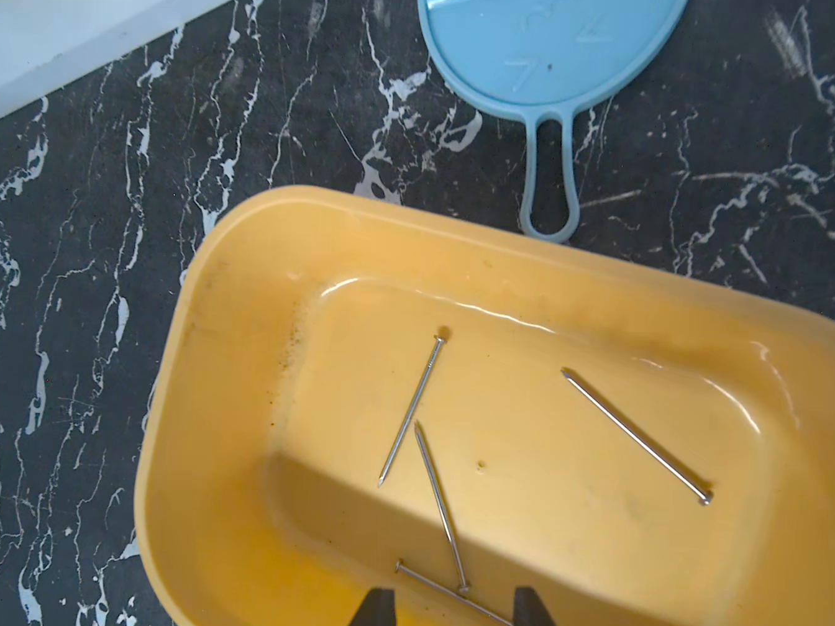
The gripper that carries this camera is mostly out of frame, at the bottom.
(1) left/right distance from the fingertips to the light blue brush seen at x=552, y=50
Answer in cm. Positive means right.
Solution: 4.4
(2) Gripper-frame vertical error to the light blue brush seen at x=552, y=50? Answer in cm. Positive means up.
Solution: 12.5
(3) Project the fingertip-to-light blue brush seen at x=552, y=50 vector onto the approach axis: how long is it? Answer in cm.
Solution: 17.3
